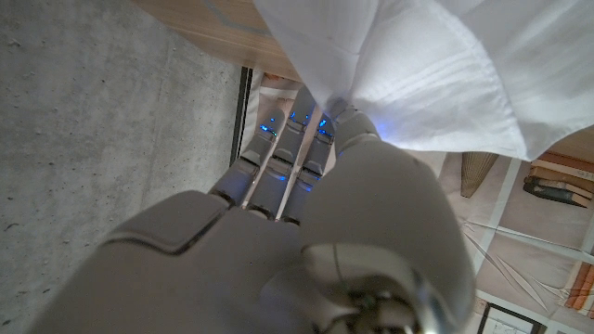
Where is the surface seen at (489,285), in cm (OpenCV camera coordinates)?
(48.2, 25.7, 50.5)

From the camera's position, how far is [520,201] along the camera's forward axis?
19.02 inches

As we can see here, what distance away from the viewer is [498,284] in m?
0.500

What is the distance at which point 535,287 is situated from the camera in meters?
0.481

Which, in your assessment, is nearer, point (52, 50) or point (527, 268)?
point (52, 50)

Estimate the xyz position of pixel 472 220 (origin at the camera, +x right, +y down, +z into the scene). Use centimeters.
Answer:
(44.5, 11.0, 50.9)

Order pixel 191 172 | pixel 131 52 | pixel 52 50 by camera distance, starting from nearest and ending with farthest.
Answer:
pixel 52 50 → pixel 131 52 → pixel 191 172

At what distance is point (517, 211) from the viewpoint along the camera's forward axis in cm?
48.5

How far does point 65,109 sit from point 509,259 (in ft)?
3.163

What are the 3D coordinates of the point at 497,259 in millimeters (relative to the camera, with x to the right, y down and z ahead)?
(496, 195, 499)

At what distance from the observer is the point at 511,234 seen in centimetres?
48.9

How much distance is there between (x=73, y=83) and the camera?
355 mm

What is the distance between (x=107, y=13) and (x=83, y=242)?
0.421 m

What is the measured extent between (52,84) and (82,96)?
0.130 ft

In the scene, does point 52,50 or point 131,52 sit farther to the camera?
point 131,52

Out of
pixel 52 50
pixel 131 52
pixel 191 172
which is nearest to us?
pixel 52 50

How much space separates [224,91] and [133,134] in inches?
11.62

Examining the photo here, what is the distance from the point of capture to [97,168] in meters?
0.422

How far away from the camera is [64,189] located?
0.384m

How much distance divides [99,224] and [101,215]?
0.066ft

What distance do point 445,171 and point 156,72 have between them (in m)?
0.731

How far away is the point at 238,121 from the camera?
657 mm

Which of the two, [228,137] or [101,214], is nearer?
[101,214]
